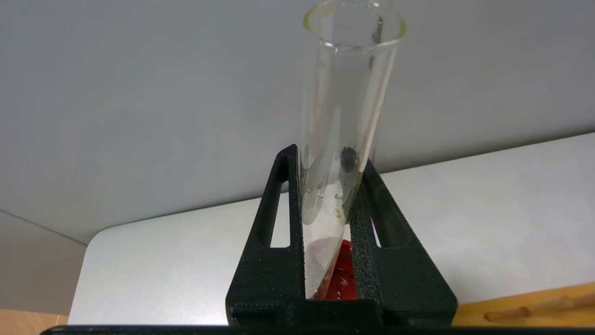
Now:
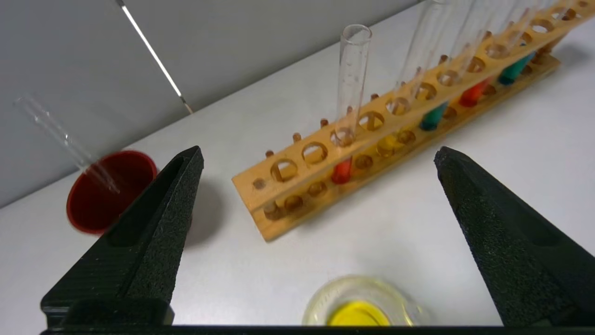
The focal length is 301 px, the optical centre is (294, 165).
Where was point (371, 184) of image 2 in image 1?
out of view
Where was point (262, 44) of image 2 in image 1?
[489, 126]
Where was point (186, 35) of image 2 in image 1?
[422, 107]
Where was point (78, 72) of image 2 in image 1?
[300, 124]
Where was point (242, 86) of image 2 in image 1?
[437, 157]
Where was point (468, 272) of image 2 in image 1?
out of view
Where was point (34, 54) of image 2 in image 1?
[275, 105]
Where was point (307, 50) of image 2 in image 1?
[530, 136]
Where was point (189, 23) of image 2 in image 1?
[434, 98]
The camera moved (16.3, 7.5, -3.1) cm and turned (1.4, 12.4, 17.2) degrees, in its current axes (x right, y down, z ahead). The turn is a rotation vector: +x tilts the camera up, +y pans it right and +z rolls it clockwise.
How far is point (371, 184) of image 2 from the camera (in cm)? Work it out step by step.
Match in image 1: out of view, so can't triangulate
Depth ≈ 33.0 cm
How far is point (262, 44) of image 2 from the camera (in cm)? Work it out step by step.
Match in image 1: (489, 126)
Lens distortion: small
Without the rotation = (489, 126) rotated by (-1.4, -12.4, -17.2) degrees = (391, 96)
Parallax in x = 391 − 262 = 129 px
Pixels from centre = 391 − 294 = 97 px
Depth = (focal length × move right − pixels from centre × move ahead) ÷ parallax = (301 × 16.3 − 97 × (-3.1)) ÷ 129 = (4906.3 − (-300.7)) ÷ 129 = 5207 ÷ 129 = 40.4 cm
